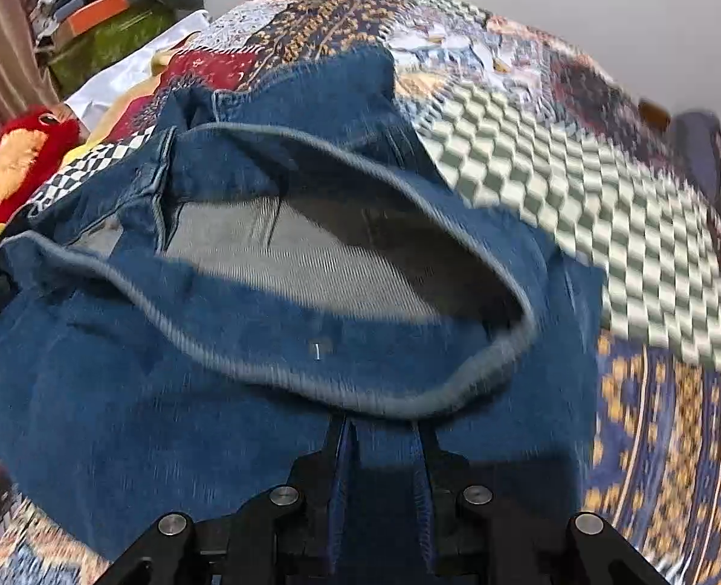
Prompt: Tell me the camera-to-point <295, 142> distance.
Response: ~15.2 centimetres

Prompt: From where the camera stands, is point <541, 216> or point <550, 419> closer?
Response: point <550, 419>

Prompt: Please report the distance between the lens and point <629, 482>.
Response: ~12.9 centimetres

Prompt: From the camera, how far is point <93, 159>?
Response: ~30.1 centimetres

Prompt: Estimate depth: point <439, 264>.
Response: ~13.8 centimetres

